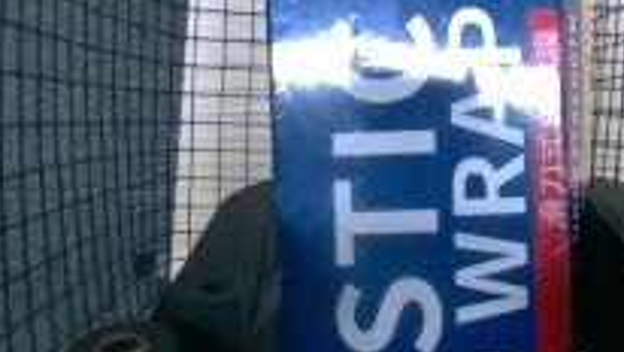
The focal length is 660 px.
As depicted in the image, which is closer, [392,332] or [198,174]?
[392,332]

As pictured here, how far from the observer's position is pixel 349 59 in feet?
0.273

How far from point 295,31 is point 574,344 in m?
0.054

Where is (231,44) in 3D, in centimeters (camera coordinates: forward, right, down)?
(34.9, -4.1, -6.9)

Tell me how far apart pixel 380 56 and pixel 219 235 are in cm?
3.1

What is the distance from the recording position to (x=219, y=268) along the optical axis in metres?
0.078

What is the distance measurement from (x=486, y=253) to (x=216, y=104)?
285mm

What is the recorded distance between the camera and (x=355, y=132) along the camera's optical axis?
0.274ft

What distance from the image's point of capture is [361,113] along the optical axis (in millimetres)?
83

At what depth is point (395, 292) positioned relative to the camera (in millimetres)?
83

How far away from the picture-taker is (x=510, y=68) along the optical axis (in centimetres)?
8.0

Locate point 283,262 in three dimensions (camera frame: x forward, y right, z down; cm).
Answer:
(8.5, -0.3, 1.1)

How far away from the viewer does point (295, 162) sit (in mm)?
85

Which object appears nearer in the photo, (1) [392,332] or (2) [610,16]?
(1) [392,332]

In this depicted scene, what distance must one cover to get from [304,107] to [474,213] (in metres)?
0.025

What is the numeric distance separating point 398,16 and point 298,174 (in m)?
0.024

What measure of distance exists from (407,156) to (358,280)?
0.056 ft

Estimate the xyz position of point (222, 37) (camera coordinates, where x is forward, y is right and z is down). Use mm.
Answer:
(349, -46, -72)

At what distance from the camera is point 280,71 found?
8.5 centimetres

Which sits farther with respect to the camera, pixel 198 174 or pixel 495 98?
pixel 198 174

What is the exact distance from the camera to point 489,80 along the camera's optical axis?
0.081 meters
